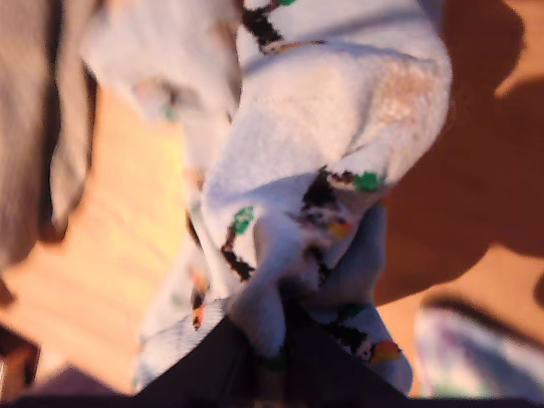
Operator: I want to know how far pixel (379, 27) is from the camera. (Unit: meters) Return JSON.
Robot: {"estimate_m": 0.122}
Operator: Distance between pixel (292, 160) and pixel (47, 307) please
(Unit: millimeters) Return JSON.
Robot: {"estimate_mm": 239}
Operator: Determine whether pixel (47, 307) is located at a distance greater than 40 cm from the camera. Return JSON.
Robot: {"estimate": false}
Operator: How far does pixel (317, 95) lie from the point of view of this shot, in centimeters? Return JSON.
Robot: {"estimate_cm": 11.8}
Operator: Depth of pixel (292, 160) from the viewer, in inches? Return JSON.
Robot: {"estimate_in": 4.6}
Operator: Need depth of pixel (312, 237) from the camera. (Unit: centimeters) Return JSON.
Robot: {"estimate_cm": 10.2}
